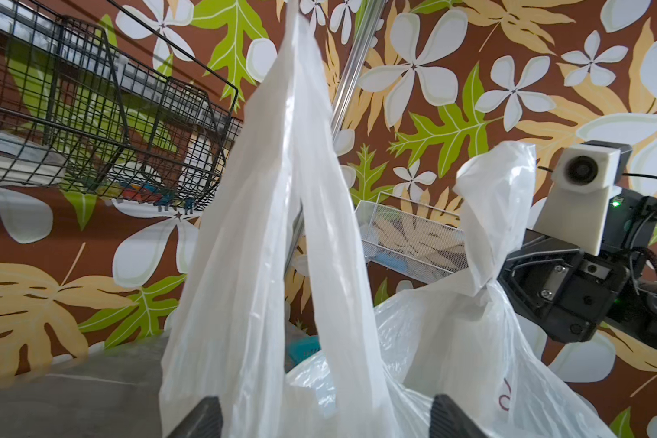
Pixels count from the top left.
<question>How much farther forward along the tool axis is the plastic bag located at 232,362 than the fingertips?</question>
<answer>2.0 cm</answer>
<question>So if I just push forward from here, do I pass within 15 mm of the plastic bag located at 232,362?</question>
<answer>no</answer>
